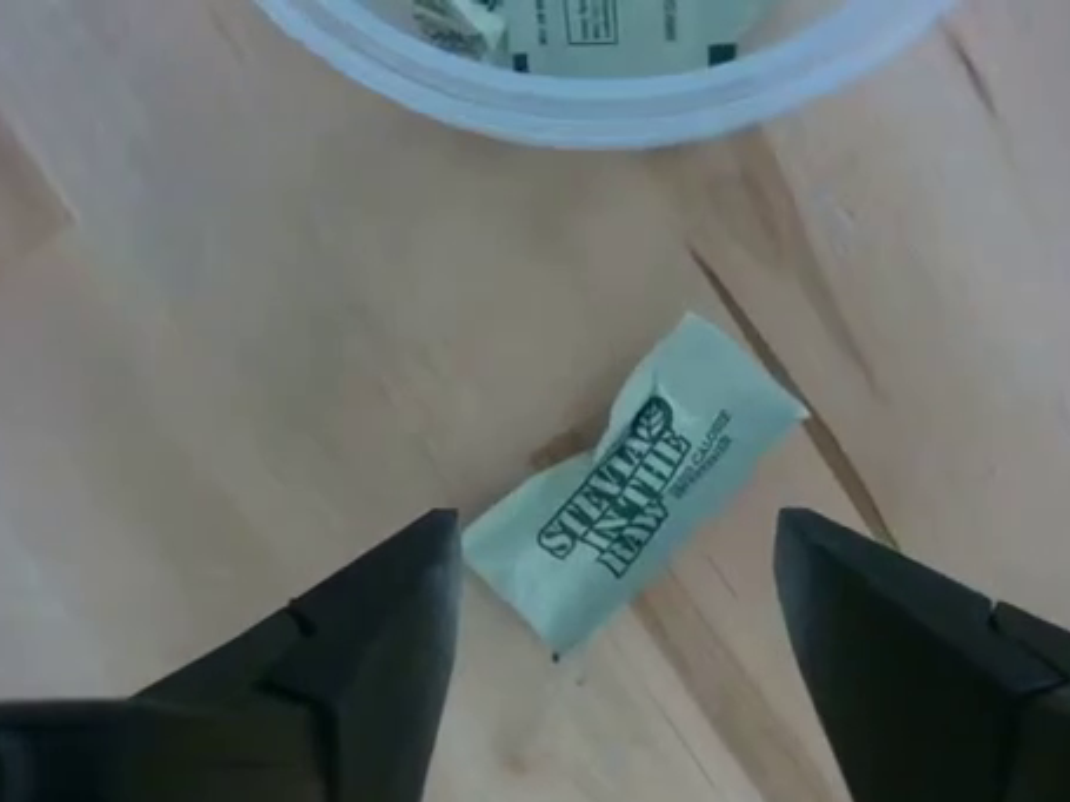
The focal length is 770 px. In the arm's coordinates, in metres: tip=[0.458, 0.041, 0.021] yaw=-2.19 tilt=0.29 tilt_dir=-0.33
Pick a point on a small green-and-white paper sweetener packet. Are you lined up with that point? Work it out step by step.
Small green-and-white paper sweetener packet: pixel (586, 530)
Spot straight below the gripper: (637, 516)
Error right in the image ≈ -0.008 m
Error up in the image ≈ -0.002 m
Image right, in the arm's axes = (cos(yaw), sin(yaw)) = (cos(-2.19), sin(-2.19)) = (-0.580, -0.814)
Image up, in the arm's axes = (-sin(yaw), cos(yaw)) = (0.814, -0.580)
Move = error right * image right + error up * image up = -0.008 * (-0.580, -0.814) + (-0.002) * (0.814, -0.580) = (0.003, 0.008) m
New position = tip + move = (0.458, 0.041) + (0.003, 0.008) = (0.461, 0.049) m
Distance to move = sqrt(0.003^2 + 0.008^2) = 0.009 m
Lined up (within 0.02 m)? 0.009 < 0.02, so yes
